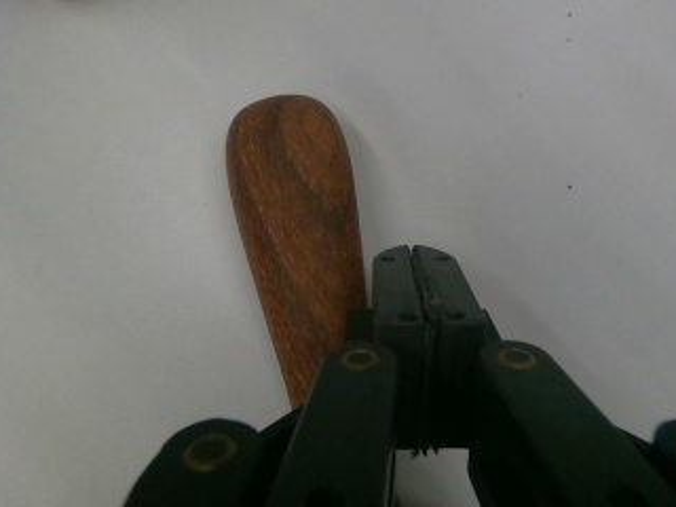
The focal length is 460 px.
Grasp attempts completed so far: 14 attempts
> How far into the scene is the handle at (296, 231), counting from the camera, in m?
0.093m
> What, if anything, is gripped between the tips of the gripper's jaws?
Nothing visible
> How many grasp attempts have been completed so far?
14 grasp attempts have been completed so far.
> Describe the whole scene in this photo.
A black robotic gripper with its jaws together reaches in from the bottom of the view. Beside it, a brown wooden handle with a rounded end and visible grain lies on a plain, pale surface. A few tiny dark specks are scattered on the surface.
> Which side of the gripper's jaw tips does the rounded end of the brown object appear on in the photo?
The left side
> Given 0.2m, is pixel (161, 250) nearer the camera than that?
yes
